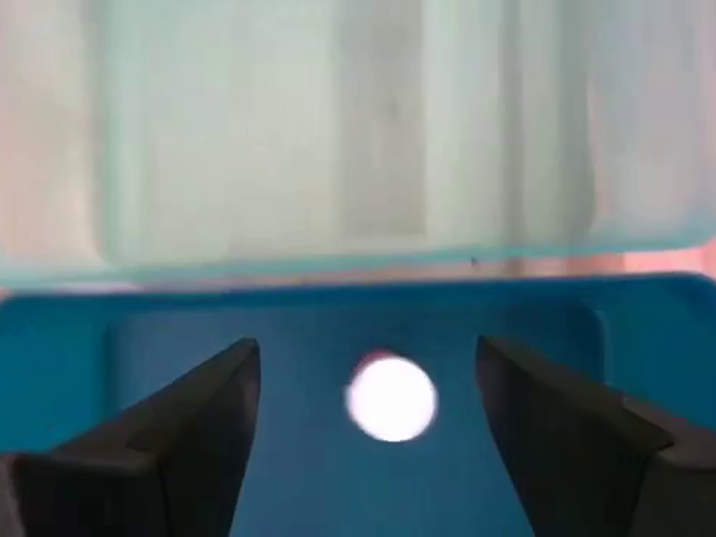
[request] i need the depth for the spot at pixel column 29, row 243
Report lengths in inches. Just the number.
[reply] 8.8
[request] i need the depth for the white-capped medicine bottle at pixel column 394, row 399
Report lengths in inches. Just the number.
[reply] 6.2
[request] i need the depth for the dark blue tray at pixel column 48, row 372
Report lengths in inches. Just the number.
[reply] 7.1
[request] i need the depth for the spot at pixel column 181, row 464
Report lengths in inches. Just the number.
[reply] 2.4
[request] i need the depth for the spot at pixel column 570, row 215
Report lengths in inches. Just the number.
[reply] 8.7
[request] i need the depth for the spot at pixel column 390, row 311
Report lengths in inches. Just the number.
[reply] 8.6
